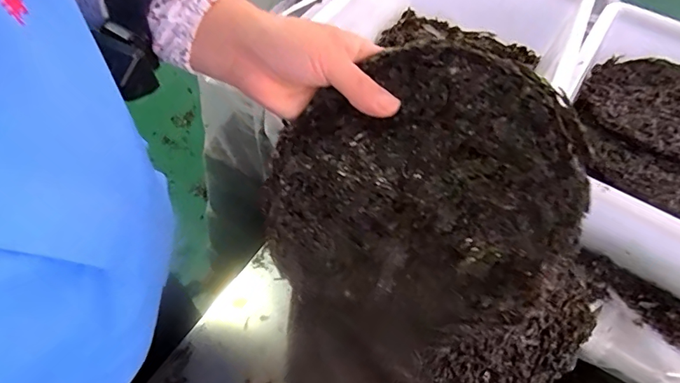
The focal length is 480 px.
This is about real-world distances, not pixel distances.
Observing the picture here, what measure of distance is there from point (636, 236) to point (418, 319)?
292 millimetres

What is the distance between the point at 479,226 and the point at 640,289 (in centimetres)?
32.6

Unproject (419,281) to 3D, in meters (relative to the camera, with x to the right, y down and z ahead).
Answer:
(0.051, 0.058, 0.307)

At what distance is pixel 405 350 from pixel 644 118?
17.26 inches

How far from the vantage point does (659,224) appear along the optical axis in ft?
1.425

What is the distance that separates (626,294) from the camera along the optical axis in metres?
0.503

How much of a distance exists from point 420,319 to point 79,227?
0.670 feet

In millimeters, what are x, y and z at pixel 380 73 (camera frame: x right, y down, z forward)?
(28, -80, 329)

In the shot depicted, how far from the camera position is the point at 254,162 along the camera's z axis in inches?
33.26

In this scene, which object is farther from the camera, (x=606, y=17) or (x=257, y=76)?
(x=606, y=17)

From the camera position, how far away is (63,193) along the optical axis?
0.797 feet

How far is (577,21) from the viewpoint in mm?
682

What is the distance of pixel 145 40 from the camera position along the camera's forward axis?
1.125 ft

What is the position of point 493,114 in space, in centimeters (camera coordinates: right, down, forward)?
(9.6, -4.7, 30.0)

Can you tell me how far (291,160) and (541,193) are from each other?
0.164 meters

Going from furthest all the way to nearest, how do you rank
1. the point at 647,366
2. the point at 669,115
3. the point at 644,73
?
the point at 644,73 → the point at 669,115 → the point at 647,366

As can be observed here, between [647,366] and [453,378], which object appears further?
[647,366]

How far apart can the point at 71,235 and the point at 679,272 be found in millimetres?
531

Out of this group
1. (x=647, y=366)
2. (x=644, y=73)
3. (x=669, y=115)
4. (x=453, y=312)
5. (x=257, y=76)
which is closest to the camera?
(x=453, y=312)

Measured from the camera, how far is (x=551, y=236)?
0.278 metres

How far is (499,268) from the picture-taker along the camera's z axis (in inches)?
11.43

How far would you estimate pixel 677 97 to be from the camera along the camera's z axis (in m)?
0.608

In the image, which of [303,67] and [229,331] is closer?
[303,67]
